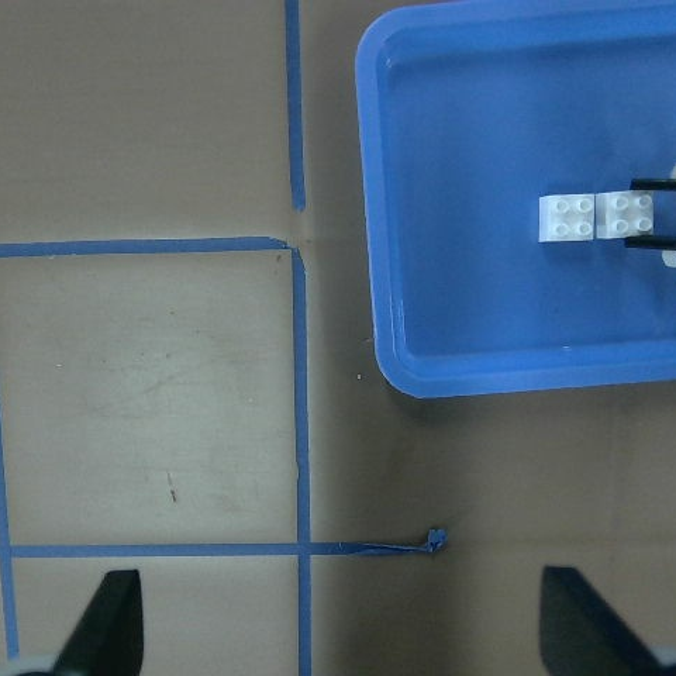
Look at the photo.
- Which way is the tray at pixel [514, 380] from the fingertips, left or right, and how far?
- right by 0.146 meters
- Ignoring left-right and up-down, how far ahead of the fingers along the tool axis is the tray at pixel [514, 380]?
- around 0.309 meters
